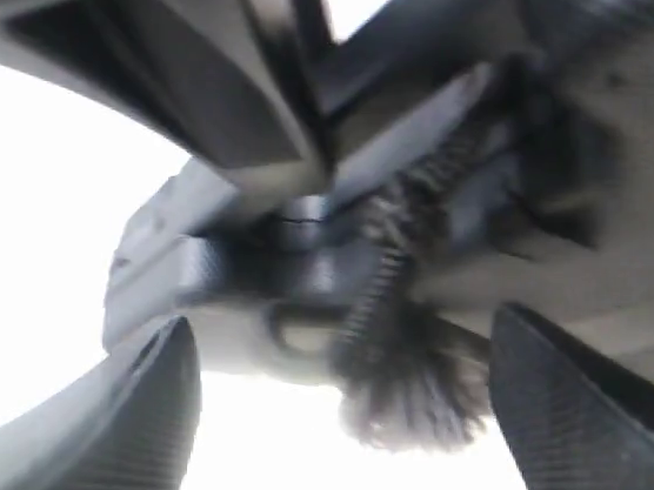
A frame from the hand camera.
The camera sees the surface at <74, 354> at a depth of 44.4 centimetres.
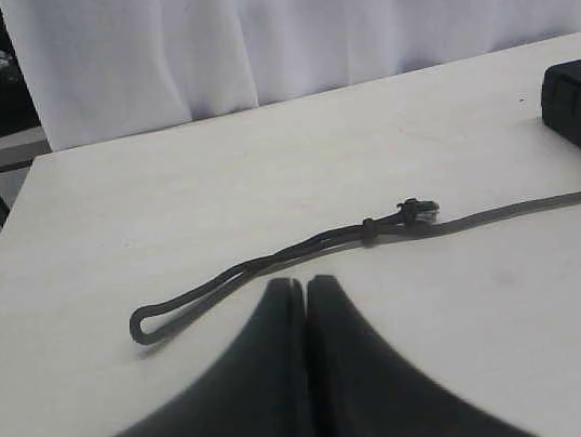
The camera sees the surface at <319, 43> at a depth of 65.1 centimetres.
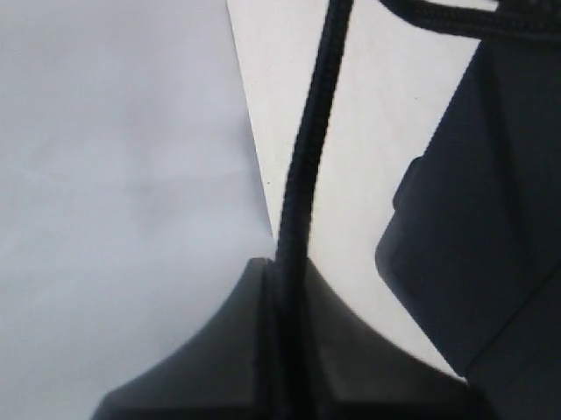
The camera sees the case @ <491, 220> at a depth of 14.4 centimetres.
